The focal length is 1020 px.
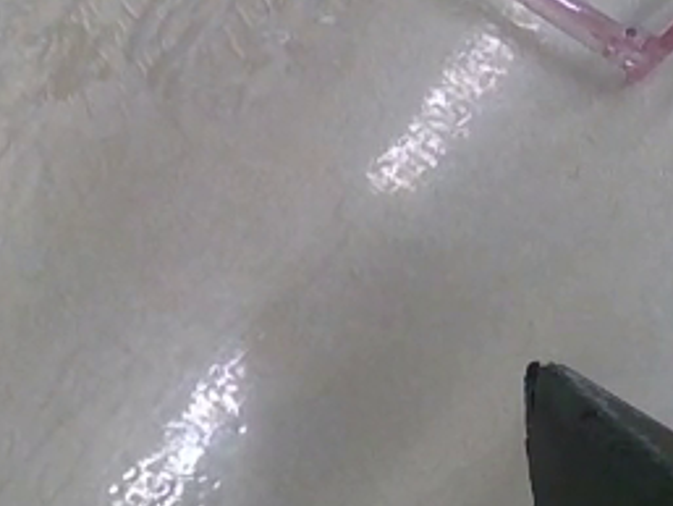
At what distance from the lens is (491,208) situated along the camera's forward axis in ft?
0.833

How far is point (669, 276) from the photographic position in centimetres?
24.8

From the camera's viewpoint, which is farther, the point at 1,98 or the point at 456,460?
the point at 1,98

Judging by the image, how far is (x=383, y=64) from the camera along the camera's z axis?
259mm

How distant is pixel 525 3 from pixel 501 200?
4.9 centimetres

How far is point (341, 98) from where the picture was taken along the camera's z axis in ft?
0.853

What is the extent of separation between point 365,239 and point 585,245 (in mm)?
53

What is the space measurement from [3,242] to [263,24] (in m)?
0.091

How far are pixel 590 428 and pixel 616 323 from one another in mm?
134

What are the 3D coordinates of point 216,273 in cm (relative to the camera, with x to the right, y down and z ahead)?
(-3.1, 0.5, 26.3)

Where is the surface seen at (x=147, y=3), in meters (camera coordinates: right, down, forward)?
(-0.050, -0.066, 0.268)

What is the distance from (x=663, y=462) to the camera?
0.345ft

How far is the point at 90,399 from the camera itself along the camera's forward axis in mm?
266

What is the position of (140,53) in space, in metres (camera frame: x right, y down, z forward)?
(-0.052, -0.053, 0.268)

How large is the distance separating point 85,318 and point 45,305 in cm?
1.2

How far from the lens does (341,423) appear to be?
257 millimetres

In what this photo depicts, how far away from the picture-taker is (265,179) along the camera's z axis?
0.859ft

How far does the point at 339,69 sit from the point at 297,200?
0.035 metres

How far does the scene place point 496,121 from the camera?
0.836 feet
